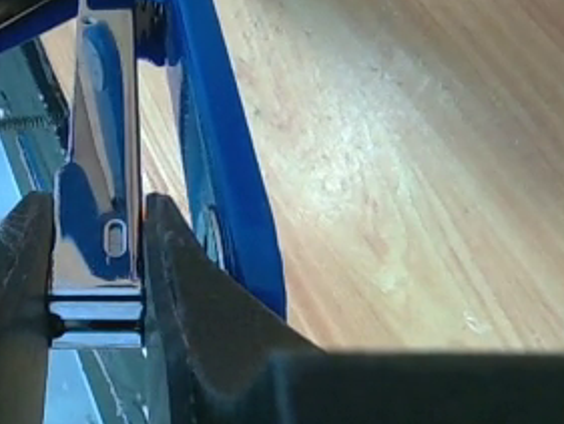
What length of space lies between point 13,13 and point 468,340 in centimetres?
13.8

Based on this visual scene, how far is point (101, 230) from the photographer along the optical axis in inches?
5.36

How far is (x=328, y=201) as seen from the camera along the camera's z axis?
233 mm

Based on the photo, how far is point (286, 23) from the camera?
22.8 cm

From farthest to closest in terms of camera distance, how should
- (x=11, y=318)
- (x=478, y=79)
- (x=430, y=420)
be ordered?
(x=478, y=79), (x=11, y=318), (x=430, y=420)

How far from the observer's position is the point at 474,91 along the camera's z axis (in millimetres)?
176

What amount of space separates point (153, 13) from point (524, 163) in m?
0.09

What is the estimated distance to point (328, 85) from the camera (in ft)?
0.72

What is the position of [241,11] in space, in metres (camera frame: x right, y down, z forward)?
(-0.012, -0.064, 0.247)

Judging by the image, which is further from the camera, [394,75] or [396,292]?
[396,292]

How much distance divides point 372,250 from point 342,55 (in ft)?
0.17

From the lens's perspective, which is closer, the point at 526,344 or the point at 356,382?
the point at 356,382

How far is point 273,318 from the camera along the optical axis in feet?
0.29

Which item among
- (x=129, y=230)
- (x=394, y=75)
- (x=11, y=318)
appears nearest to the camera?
(x=11, y=318)

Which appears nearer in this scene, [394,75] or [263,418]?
[263,418]

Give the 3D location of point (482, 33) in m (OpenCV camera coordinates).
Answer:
(0.041, -0.037, 0.169)

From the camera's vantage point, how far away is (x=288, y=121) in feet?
0.79

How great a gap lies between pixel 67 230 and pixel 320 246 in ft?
0.41

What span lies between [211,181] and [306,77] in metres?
0.08

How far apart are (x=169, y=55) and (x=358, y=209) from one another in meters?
0.07

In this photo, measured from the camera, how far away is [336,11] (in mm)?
207

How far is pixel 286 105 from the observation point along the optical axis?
239 millimetres

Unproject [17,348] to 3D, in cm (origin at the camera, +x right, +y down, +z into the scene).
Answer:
(-2.6, 1.4, 7.6)
